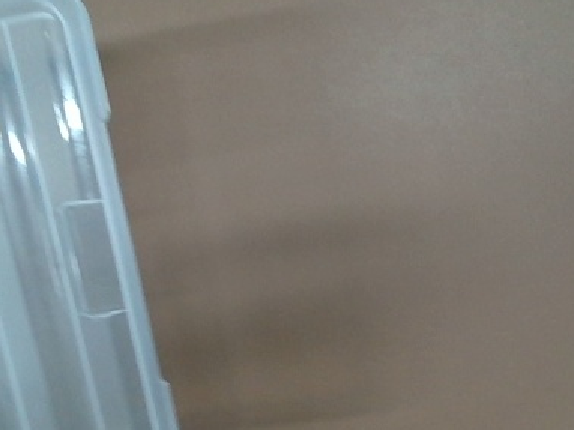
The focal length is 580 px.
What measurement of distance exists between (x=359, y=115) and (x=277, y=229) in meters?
0.139

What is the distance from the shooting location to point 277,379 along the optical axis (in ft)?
1.976

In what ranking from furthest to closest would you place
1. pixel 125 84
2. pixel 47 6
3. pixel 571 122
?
pixel 125 84
pixel 571 122
pixel 47 6

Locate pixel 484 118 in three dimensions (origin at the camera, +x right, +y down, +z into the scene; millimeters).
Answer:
(188, -92, 545)

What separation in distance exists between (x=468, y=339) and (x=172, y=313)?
0.306m

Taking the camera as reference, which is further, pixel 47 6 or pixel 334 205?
pixel 334 205

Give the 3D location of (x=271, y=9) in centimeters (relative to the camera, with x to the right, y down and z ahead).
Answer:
(-1.4, -19.4, 56.2)

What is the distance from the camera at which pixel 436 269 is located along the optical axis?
568mm

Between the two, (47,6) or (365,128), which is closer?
(47,6)

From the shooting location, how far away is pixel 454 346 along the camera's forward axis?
57.3 centimetres

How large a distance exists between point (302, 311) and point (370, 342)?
7.6 centimetres

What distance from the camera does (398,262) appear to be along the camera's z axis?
572mm

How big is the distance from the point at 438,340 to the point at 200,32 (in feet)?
1.257

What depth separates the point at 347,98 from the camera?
56.2 centimetres

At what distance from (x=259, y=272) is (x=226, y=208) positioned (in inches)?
2.89

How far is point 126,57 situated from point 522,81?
1.248ft

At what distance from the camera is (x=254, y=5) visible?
22.22 inches

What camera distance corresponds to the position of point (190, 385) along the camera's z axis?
61.6 cm

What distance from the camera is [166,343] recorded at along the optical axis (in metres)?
0.615

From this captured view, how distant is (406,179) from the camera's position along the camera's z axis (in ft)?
1.847

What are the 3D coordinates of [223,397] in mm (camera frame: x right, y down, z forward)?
(-67, 193, 612)

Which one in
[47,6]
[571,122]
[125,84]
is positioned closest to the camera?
[47,6]
